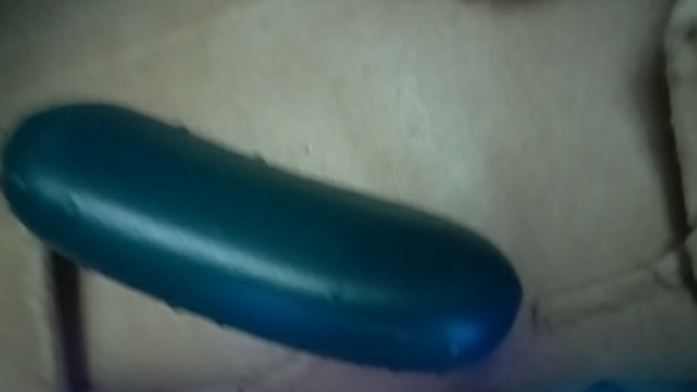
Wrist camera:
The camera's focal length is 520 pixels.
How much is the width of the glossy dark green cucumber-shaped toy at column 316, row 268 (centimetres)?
2.2 centimetres
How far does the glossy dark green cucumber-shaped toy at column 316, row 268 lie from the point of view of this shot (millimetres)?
63 millimetres
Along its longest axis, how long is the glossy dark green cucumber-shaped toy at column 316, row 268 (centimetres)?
6.8 centimetres
